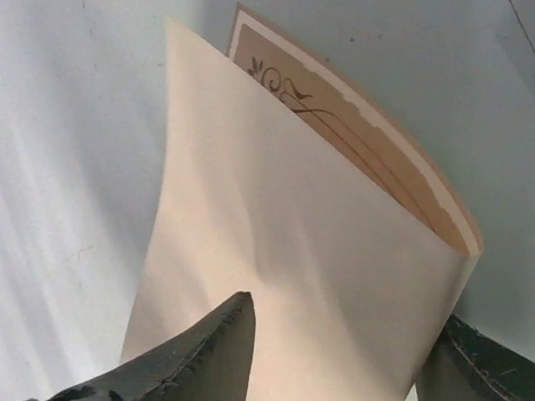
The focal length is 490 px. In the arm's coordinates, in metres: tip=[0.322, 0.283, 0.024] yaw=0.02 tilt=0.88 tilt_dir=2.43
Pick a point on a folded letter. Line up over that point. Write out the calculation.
Folded letter: pixel (300, 258)
Spot straight below the gripper: (328, 305)
Gap right in the picture ≈ -0.007 m
Gap up in the picture ≈ 0.015 m
Picture right, in the arm's axes = (cos(yaw), sin(yaw)) = (cos(0.02), sin(0.02)) = (1.000, 0.020)
Picture up, in the arm's axes = (-sin(yaw), cos(yaw)) = (-0.020, 1.000)
Move = gap right × picture right + gap up × picture up = -0.007 × (1.000, 0.020) + 0.015 × (-0.020, 1.000) = (-0.007, 0.015) m
New position = tip + move = (0.322, 0.283) + (-0.007, 0.015) = (0.315, 0.298) m
Length of the move = √((-0.007)² + 0.015²) = 0.017 m
Lined up before moving (within 0.02 m)? 0.017 < 0.02, so yes
